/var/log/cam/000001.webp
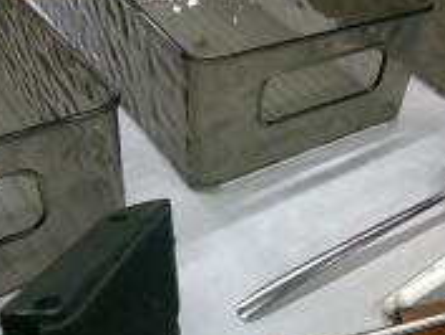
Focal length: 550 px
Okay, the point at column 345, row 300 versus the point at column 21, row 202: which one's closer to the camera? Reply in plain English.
Should be the point at column 345, row 300.
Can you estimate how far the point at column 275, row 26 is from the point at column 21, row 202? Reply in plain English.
About 23.4 cm apart.
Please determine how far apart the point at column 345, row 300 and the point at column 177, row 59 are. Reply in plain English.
Around 12.9 cm, point to point.
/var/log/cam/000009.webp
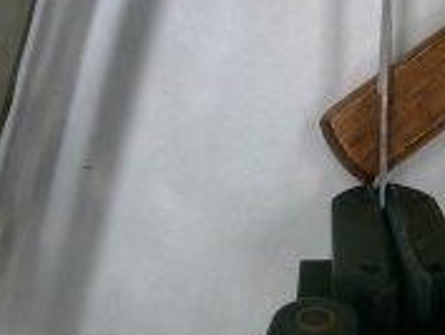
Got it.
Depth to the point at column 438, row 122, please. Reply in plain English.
About 9.6 cm from the camera.
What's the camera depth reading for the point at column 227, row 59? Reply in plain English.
I'd estimate 11.4 cm.
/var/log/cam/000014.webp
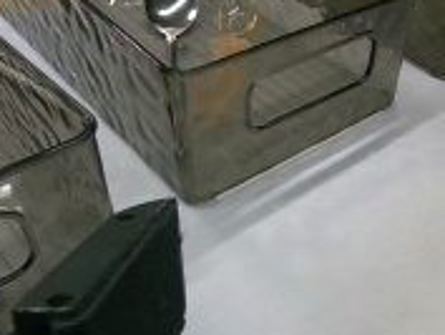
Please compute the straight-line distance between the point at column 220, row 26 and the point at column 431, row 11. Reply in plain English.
The distance is about 15.0 cm.
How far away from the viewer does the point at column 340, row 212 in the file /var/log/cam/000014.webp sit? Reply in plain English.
That's 26.6 cm.
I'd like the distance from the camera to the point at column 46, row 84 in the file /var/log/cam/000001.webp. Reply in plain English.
Maybe 28.4 cm.
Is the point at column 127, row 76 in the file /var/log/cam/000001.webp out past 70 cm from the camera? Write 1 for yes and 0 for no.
0
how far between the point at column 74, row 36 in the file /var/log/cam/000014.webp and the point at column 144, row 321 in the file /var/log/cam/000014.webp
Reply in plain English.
Just about 24.9 cm.
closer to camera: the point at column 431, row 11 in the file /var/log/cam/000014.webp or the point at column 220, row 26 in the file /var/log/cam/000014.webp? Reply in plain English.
The point at column 431, row 11 in the file /var/log/cam/000014.webp is in front.
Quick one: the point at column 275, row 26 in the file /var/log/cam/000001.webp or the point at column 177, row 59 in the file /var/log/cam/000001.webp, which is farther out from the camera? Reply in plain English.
The more distant is the point at column 275, row 26 in the file /var/log/cam/000001.webp.
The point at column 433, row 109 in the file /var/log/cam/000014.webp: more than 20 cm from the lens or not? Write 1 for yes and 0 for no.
1
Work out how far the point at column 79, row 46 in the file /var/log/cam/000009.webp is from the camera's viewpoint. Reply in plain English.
I'd say 12.1 cm.
